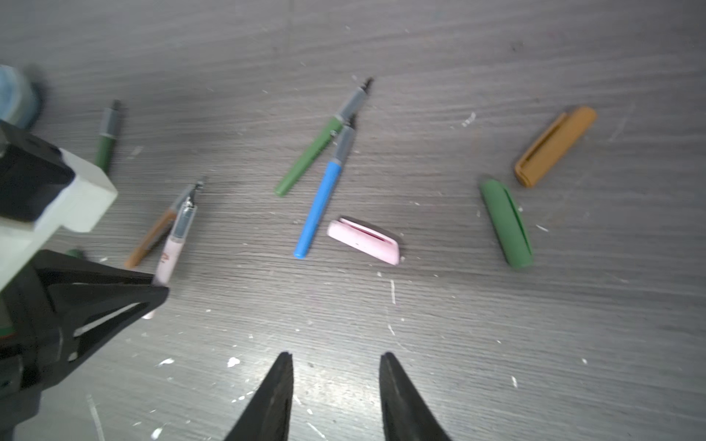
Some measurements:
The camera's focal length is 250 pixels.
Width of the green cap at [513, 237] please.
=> About 18 millimeters, judging by the image.
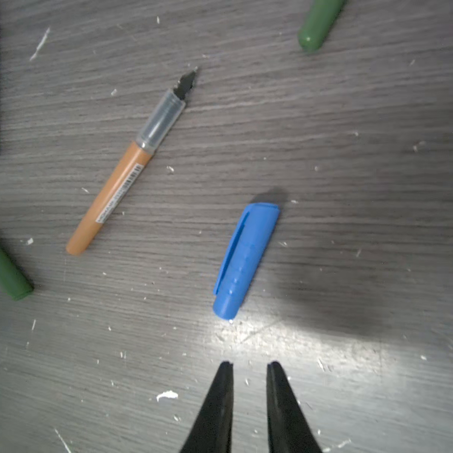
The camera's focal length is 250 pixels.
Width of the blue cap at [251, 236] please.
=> About 17 millimeters, judging by the image.
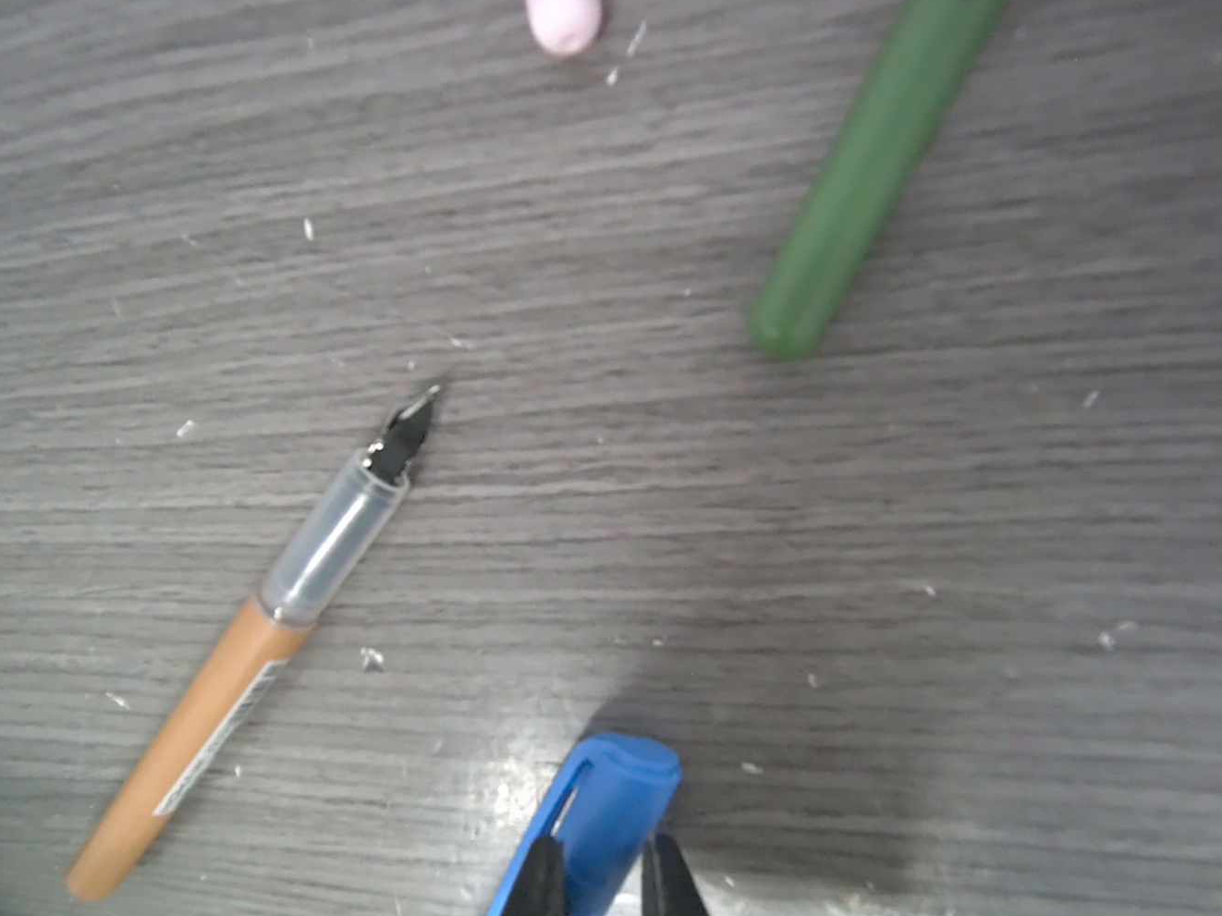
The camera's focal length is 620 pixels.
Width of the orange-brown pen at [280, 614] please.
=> About 11 millimeters, judging by the image.
